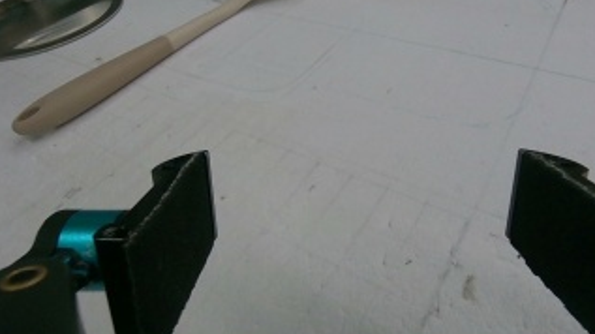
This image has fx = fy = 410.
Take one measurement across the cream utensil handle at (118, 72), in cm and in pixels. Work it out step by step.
Actual size: about 20.2 cm
Opposite edges: (15, 132), (246, 0)
Size in pixels = sqrt((246 - 15)^2 + (132 - 0)^2) = 266 px
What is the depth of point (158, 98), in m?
0.270
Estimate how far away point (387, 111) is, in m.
0.238
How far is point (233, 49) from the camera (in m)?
0.307
